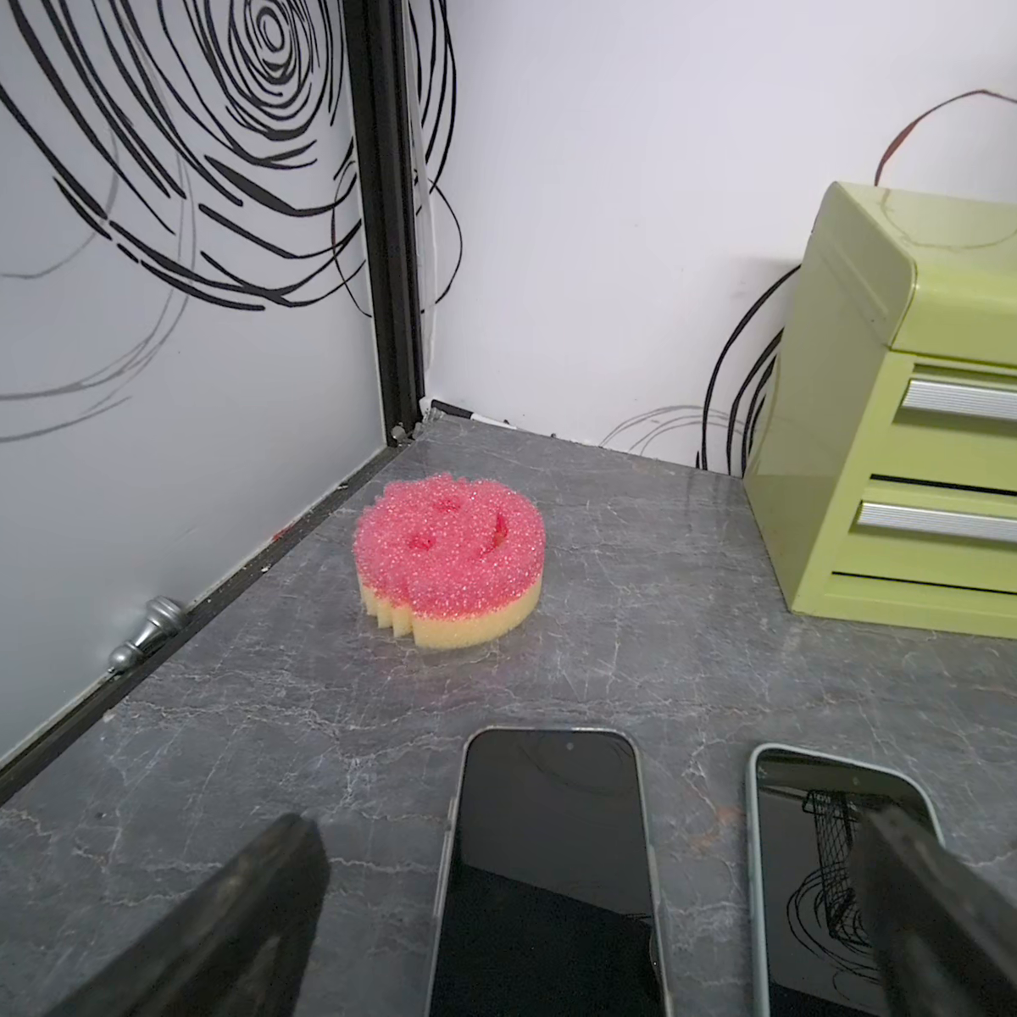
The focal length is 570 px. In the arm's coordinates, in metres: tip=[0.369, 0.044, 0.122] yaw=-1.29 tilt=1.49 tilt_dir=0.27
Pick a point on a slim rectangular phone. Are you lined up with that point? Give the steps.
Slim rectangular phone: at (549, 902)
Going straight down, the gripper lands: below the image
Error right in the image ~ 0.001 m
Error up in the image ~ 0.046 m
Image right, in the arm's axes = (cos(yaw), sin(yaw)) = (cos(-1.29), sin(-1.29)) = (0.277, -0.961)
Image up, in the arm's axes = (-sin(yaw), cos(yaw)) = (0.961, 0.277)
Move = error right * image right + error up * image up = 0.001 * (0.277, -0.961) + 0.046 * (0.961, 0.277) = (0.044, 0.012) m
Target = tip + move = (0.369, 0.044) + (0.044, 0.012) = (0.413, 0.056) m
Distance to move = sqrt(0.044**2 + 0.012**2) = 0.046 m
Lined up (within 0.02 m)? 0.046 >= 0.02, so no
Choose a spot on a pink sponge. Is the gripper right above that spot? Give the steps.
Pink sponge: at (447, 538)
Going straight down, the gripper lands: below the image
Error right in the image ~ -0.063 m
Error up in the image ~ 0.192 m
Image right, in the arm's axes = (cos(yaw), sin(yaw)) = (cos(-1.29), sin(-1.29)) = (0.277, -0.961)
Image up, in the arm's axes = (-sin(yaw), cos(yaw)) = (0.961, 0.277)
Move = error right * image right + error up * image up = -0.063 * (0.277, -0.961) + 0.192 * (0.961, 0.277) = (0.167, 0.114) m
Target = tip + move = (0.369, 0.044) + (0.167, 0.114) = (0.536, 0.158) m
Distance to move = sqrt(0.167**2 + 0.114**2) = 0.202 m
Lined up (within 0.02 m)? 0.202 >= 0.02, so no
